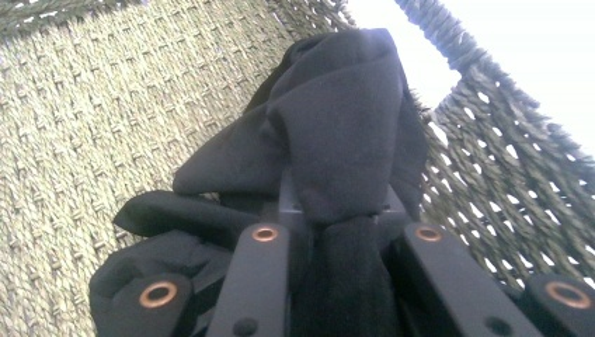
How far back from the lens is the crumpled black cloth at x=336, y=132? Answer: Approx. 8.8 cm
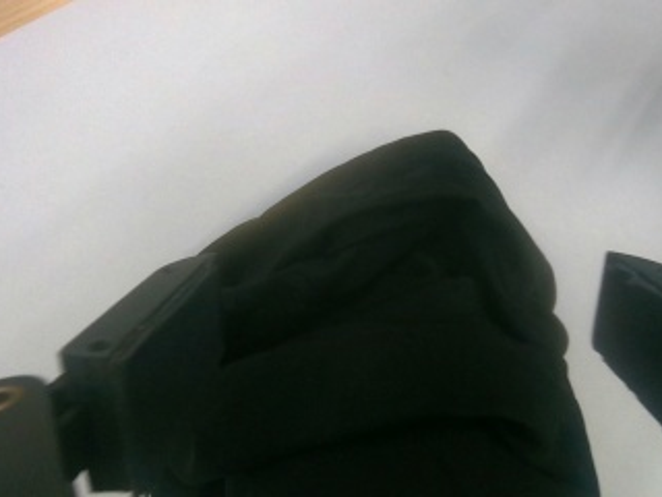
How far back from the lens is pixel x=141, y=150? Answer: Approx. 25.9 cm
